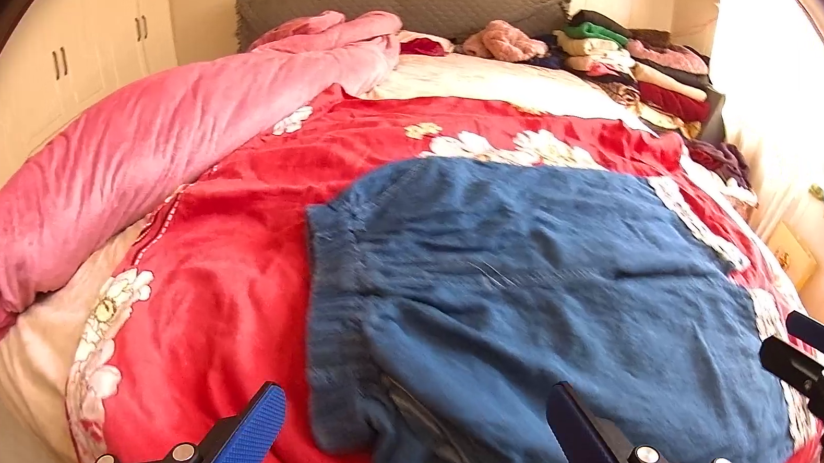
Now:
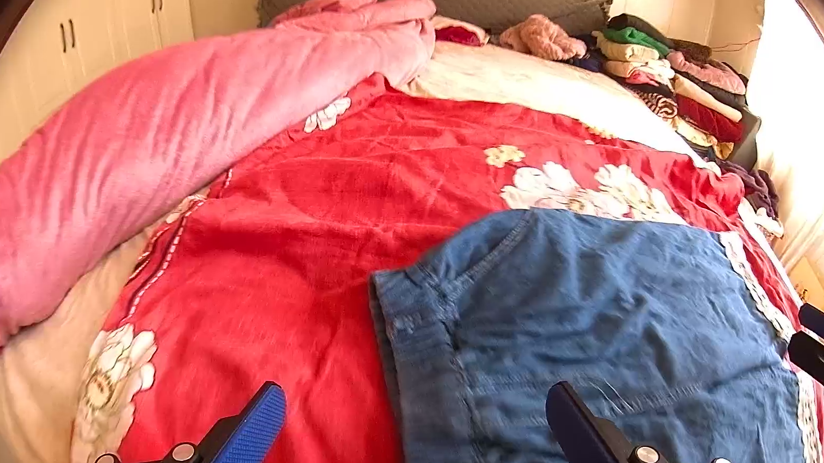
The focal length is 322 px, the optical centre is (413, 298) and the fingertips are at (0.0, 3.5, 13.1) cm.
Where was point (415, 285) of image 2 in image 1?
[333, 210]
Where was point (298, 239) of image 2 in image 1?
[261, 198]
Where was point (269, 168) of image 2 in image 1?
[243, 157]
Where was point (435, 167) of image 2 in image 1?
[364, 143]
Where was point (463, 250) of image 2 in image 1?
[369, 185]
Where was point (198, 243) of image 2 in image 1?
[189, 211]
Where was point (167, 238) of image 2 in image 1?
[165, 210]
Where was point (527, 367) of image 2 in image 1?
[410, 251]
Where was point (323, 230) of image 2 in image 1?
[278, 190]
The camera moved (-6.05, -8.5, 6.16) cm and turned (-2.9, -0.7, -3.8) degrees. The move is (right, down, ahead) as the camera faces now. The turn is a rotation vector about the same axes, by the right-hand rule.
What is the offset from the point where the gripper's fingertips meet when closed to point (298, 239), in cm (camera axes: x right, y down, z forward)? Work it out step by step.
In image 1: (261, 198)
Lens distortion: too large to triangulate
Depth ≈ 23.4 cm
Right of the camera ≈ -8.9 cm
Down from the camera ≈ -4.6 cm
From the fingertips = (right, down, depth) - fingertips = (-8.9, -4.6, 23.4) - (0.0, 3.5, 13.1) = (-8.9, -8.1, 10.3) cm
Between the fingers? no
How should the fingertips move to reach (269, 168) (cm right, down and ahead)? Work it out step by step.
In image 1: (243, 157)
Lens distortion: too large to triangulate
Depth ≈ 27.8 cm
Right of the camera ≈ -14.3 cm
Down from the camera ≈ -13.0 cm
From the fingertips = (right, down, depth) - fingertips = (-14.3, -13.0, 27.8) - (0.0, 3.5, 13.1) = (-14.3, -16.5, 14.7) cm
Between the fingers? no
